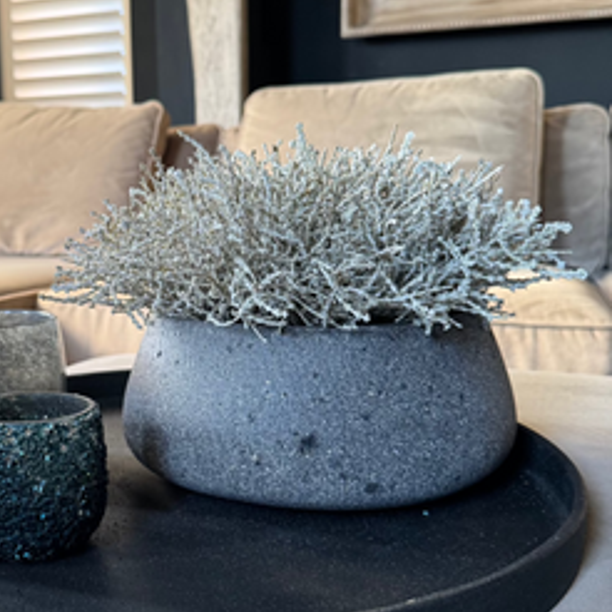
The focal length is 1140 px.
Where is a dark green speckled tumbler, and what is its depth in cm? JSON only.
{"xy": [26, 473], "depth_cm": 64.8}
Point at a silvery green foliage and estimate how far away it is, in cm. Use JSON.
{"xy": [314, 242], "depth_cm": 74.3}
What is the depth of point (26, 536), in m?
0.657
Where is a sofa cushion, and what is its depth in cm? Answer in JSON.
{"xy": [419, 110], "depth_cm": 234.4}
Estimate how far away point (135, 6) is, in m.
4.053
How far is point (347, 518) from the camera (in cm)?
73.0
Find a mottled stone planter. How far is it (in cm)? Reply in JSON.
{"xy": [319, 414], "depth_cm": 71.5}
